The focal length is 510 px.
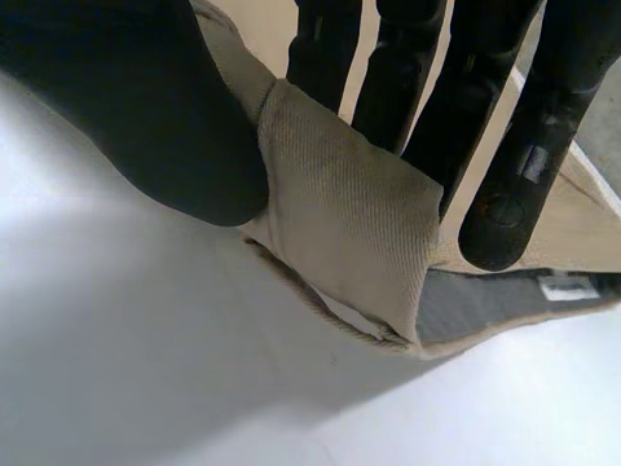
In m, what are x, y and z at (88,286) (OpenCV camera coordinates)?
(-0.066, 0.016, 0.154)

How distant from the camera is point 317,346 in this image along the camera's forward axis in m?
0.185

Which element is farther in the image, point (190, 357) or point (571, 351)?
point (571, 351)

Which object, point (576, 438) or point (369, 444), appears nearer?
point (369, 444)

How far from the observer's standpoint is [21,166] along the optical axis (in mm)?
165

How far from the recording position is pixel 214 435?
148 millimetres

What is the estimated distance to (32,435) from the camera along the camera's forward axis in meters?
0.127

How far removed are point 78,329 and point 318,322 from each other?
0.082m

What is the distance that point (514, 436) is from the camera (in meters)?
0.211

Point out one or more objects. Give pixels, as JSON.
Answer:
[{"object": "shorts", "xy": [347, 214]}]

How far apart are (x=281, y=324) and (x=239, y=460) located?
4.9 centimetres

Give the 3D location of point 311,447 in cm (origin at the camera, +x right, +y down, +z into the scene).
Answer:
(0.0, 6.9, 16.1)

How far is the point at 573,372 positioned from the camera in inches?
10.36

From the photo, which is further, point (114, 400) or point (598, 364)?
point (598, 364)

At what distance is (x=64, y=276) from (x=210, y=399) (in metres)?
0.056

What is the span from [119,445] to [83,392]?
0.056 feet

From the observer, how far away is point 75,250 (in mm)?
158

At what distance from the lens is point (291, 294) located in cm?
19.1
